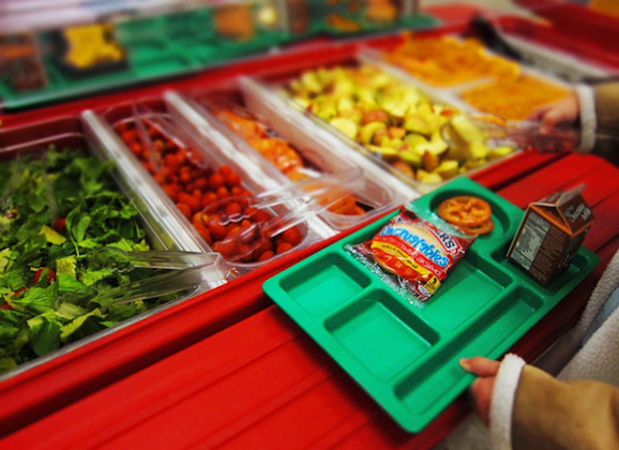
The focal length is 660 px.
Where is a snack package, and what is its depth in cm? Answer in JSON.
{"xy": [413, 252], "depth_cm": 67.9}
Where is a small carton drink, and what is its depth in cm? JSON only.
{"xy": [552, 235], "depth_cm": 63.9}
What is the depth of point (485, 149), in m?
0.912
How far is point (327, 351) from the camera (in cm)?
60.5
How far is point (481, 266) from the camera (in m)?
0.700
